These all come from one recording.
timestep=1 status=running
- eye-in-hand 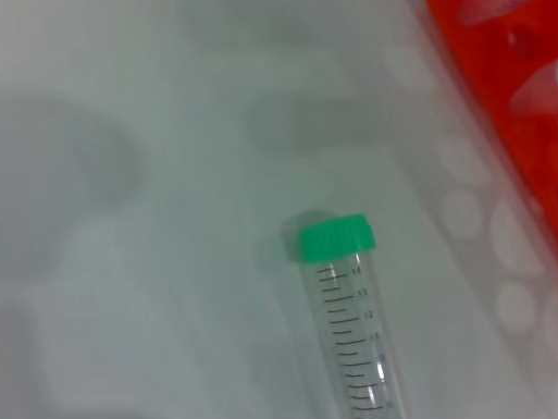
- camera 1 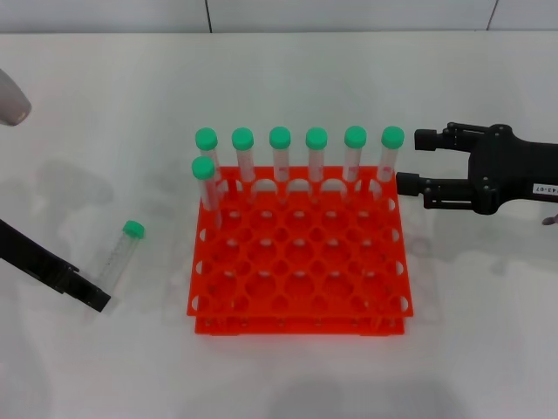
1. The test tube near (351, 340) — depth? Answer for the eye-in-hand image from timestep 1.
Maybe 7.5 inches.
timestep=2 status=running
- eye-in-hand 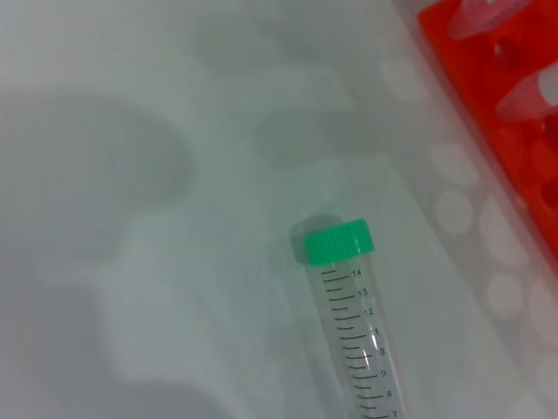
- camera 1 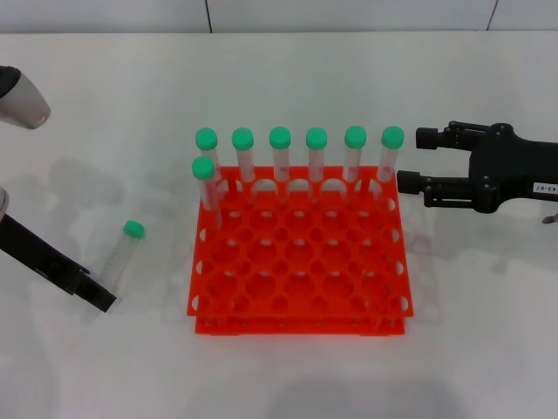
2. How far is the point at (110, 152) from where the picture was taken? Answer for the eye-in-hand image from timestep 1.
Roughly 7.1 inches from the viewpoint.
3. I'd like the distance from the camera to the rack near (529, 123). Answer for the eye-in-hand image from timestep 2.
The rack near (529, 123) sits about 8.4 inches away.
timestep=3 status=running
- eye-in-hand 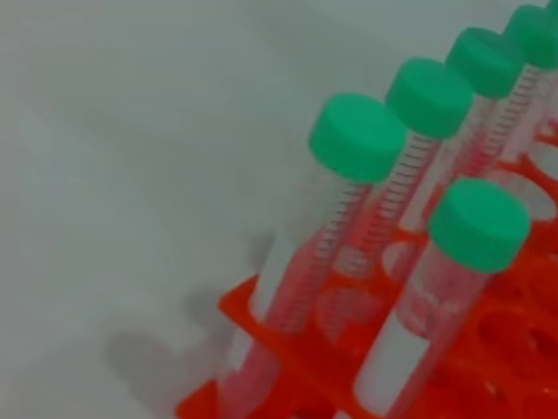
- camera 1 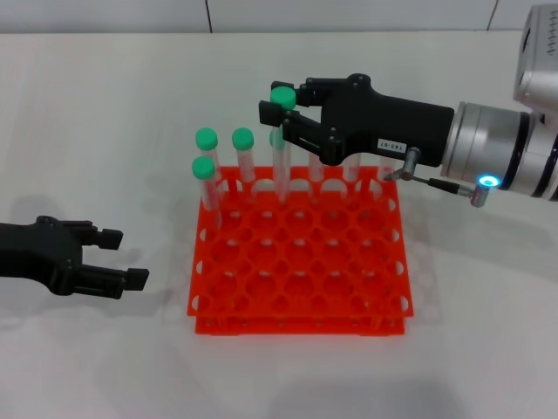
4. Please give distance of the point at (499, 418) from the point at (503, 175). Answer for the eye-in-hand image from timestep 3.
4.8 inches
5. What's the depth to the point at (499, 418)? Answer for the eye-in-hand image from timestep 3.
That's 10.8 inches.
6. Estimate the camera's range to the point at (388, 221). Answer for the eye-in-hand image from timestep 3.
It's about 11.1 inches away.
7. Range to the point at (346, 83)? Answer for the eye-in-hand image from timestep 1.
Depth: 8.5 inches.
